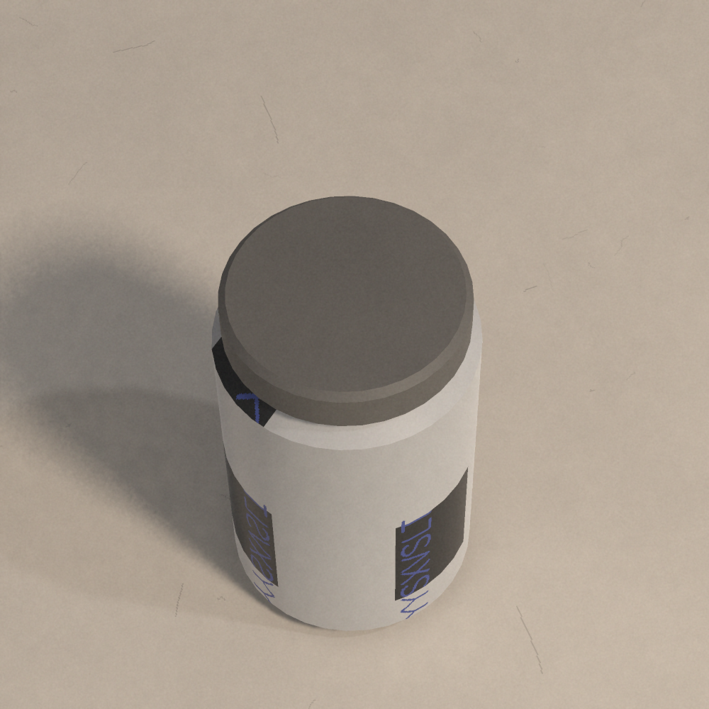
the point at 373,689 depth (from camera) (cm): 61.3
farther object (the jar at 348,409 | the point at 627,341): point at 627,341
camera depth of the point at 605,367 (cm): 67.8
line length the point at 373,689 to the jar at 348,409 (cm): 12.6
